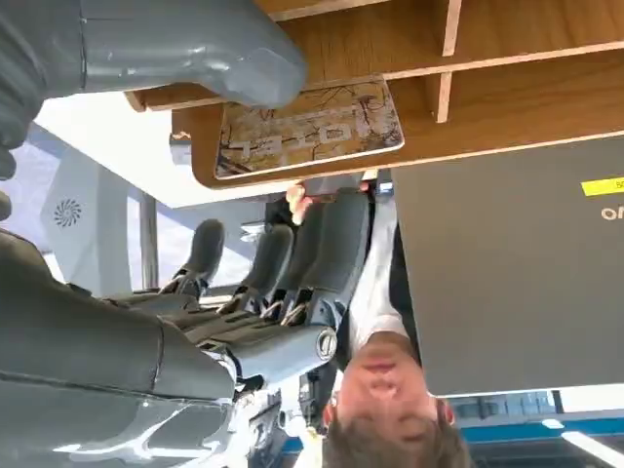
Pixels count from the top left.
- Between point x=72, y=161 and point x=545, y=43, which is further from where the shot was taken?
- point x=72, y=161
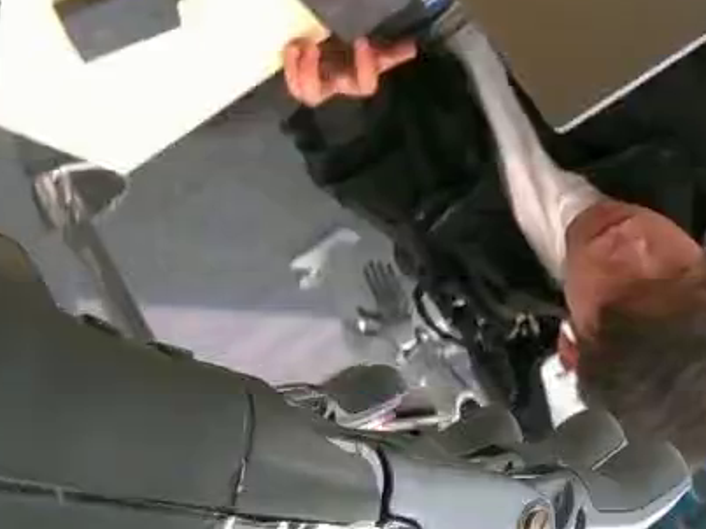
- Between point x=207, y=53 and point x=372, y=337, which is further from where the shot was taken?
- point x=372, y=337
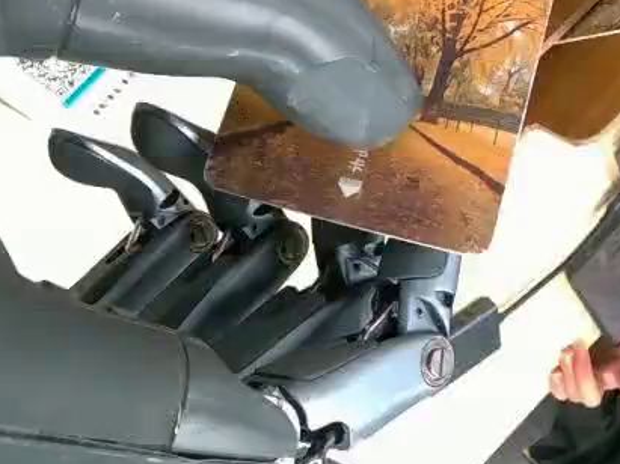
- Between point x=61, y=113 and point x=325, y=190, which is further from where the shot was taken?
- point x=61, y=113
